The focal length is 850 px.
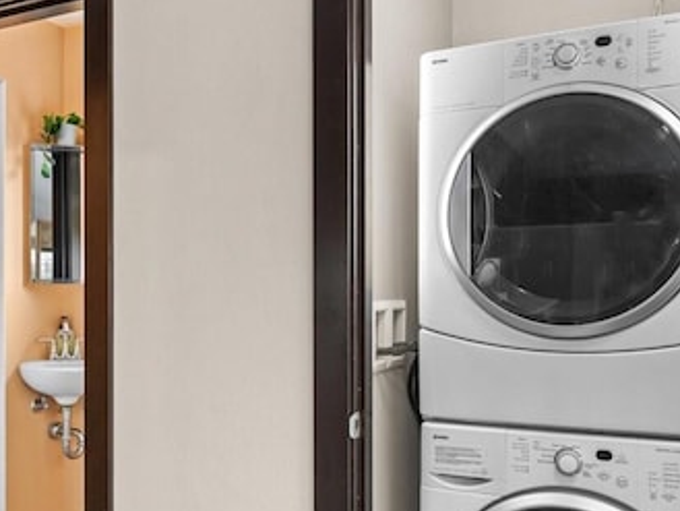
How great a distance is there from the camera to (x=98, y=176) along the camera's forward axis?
221 cm

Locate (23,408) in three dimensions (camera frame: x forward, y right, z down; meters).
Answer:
(3.58, -1.38, 0.67)

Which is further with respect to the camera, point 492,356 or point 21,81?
point 21,81

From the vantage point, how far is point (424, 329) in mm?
2301

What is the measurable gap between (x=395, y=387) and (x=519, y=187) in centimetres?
71

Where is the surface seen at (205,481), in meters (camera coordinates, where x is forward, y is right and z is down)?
(2.07, -0.33, 0.56)

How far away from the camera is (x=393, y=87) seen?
263 cm

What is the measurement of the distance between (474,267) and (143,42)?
1.03 m

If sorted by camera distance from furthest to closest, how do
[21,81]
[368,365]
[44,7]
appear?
1. [21,81]
2. [44,7]
3. [368,365]

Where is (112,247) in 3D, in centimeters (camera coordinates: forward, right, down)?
(220, -60, -2)

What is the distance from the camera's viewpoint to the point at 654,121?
6.88ft

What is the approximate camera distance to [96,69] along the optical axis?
2.24 meters

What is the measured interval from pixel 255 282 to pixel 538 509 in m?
0.89

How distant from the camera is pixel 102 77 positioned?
2228 mm

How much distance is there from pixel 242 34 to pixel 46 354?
7.29ft

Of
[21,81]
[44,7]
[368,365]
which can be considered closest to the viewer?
[368,365]

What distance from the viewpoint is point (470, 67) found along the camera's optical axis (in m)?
2.28

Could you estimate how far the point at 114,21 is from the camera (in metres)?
2.22

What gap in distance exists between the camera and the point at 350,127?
1.94 m

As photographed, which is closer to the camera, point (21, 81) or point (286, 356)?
point (286, 356)

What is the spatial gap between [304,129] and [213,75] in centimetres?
29

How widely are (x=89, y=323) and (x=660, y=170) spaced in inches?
57.6

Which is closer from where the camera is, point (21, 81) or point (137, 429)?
point (137, 429)
